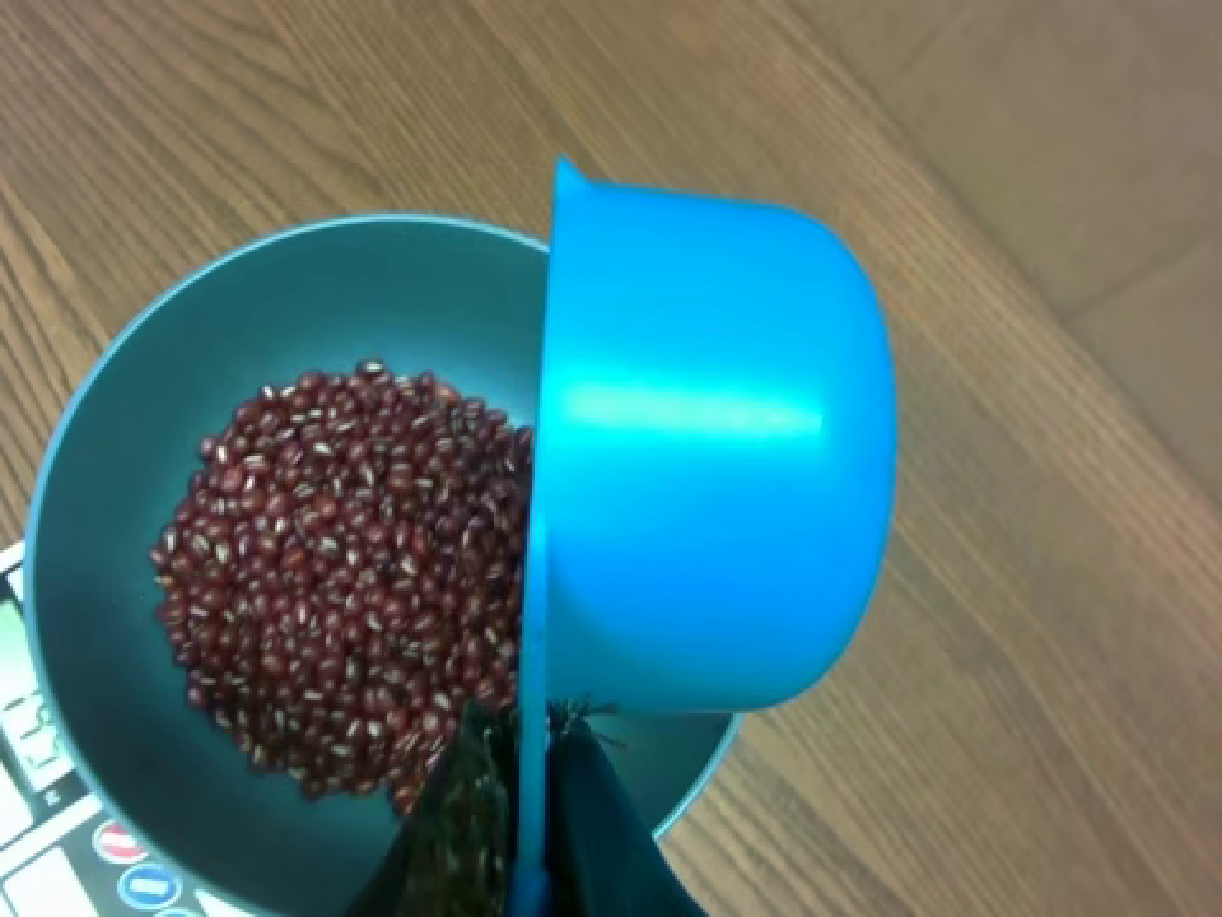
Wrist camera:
(1) If this photo were cut into a left photo and a right photo, which one, left or right, would the bowl seen at (406, 289) mostly be missing from?
Solution: right
(2) The bowl seen at (406, 289) would end up on which side, left or right, if the picture were turned through 360°?
Solution: left
